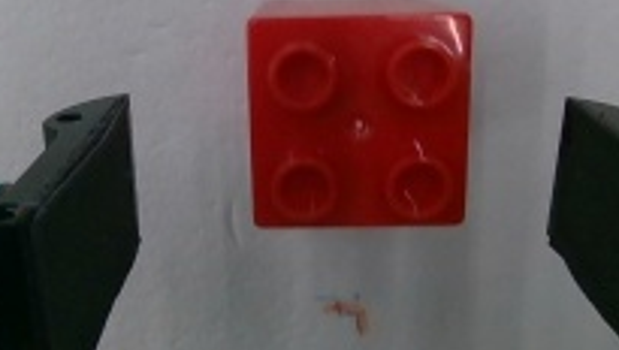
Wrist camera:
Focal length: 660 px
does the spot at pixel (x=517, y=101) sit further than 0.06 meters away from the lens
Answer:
yes
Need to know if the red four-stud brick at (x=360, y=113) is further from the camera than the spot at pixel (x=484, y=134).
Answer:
no
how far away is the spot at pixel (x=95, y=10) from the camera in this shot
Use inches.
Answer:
The camera is 4.9 inches from the spot at pixel (x=95, y=10).
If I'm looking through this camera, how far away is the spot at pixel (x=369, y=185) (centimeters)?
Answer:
Somewhere near 9.6 centimeters.
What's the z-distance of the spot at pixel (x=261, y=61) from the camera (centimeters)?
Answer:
I'd estimate 9.1 centimeters.
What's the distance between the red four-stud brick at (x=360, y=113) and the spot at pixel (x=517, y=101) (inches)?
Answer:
I get 2.0 inches.
